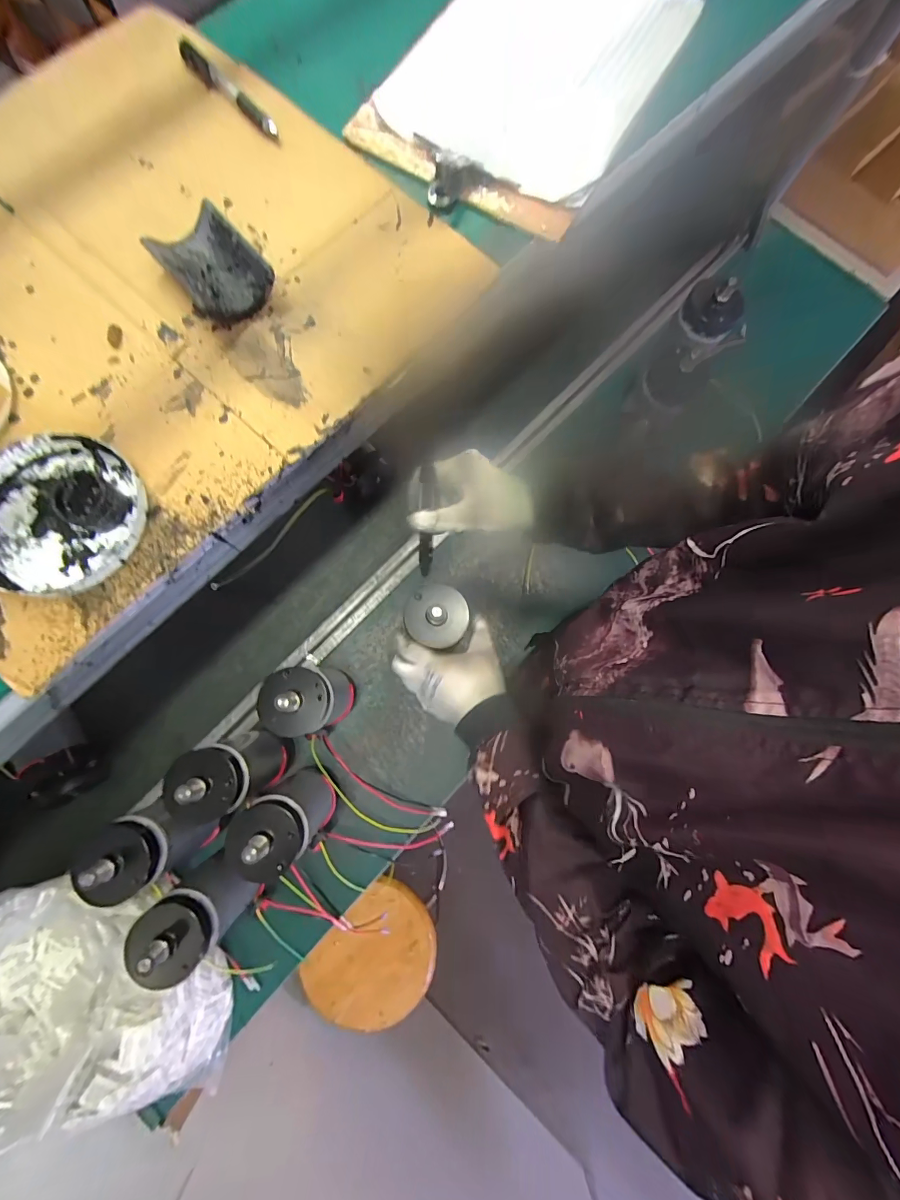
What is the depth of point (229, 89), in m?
0.429
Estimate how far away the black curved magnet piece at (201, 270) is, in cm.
35.9
